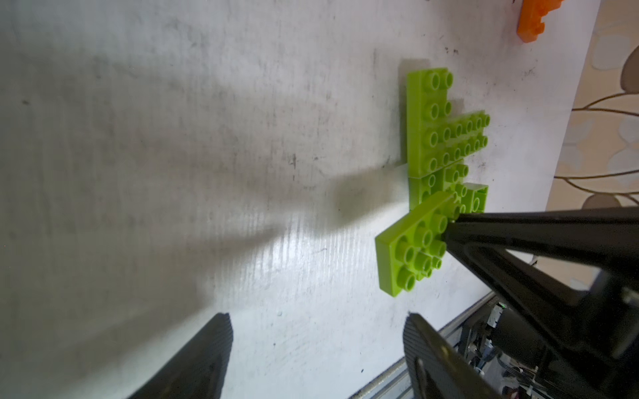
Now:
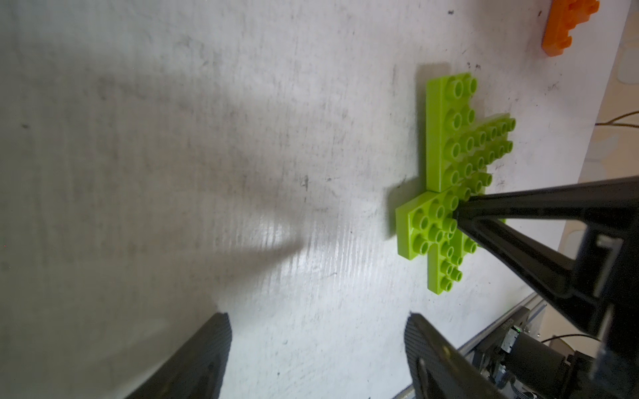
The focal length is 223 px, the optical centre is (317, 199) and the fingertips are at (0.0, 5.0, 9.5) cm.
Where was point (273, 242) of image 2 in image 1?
[264, 218]
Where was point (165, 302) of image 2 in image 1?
[164, 272]
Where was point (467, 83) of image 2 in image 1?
[444, 77]
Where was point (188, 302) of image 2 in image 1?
[185, 273]
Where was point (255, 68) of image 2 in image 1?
[241, 51]
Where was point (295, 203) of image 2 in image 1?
[284, 181]
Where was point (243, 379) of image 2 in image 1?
[241, 348]
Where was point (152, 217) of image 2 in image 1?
[149, 192]
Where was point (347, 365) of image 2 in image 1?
[339, 337]
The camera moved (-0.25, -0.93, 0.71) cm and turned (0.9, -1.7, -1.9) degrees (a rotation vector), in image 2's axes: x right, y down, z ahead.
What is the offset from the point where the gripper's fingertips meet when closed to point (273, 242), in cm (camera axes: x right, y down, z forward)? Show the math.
Same point in image 1: (264, 218)
Lens distortion: small
Without the rotation = (264, 218) rotated by (-0.9, 1.7, 1.9) degrees = (270, 220)
Shift in y = 220 - 242 = -22 px
Pixels from centre = 220 - 199 = 21 px
Depth = (focal length · move down - pixels from centre · move ahead) / shift = (223 · (-0.93) - 21 · 0.71) / (-22) = (-207.39 - 14.91) / (-22) = -222.3 / (-22) = 10.1 cm
Right of the camera = (x - centre x) · depth / focal length = (273 - 317) · 10.1 / 223 = -2.0 cm
Down from the camera = (y - centre y) · depth / focal length = (242 - 199) · 10.1 / 223 = 1.9 cm
Offset = (right, down, depth) - fingertips = (-2.0, 1.9, 10.1) - (0.0, 5.0, 9.5) = (-2.0, -3.1, 0.6) cm
Between the fingers? no
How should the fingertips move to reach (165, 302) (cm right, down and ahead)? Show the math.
Same point in image 1: (164, 272)
Lens distortion: small
Without the rotation = (164, 272) rotated by (-0.9, 1.7, 1.9) degrees = (170, 269)
Shift in y = 269 - 302 = -33 px
Pixels from centre = 269 - 199 = 70 px
Depth = (focal length · move down - pixels from centre · move ahead) / shift = (223 · (-0.93) - 70 · 0.71) / (-33) = (-207.39 - 49.7) / (-33) = -257.09 / (-33) = 7.8 cm
Right of the camera ≈ -5.3 cm
Down from the camera ≈ 3.4 cm
Offset = (right, down, depth) - fingertips = (-5.3, 3.4, 7.8) - (0.0, 5.0, 9.5) = (-5.3, -1.6, -1.7) cm
Between the fingers? no
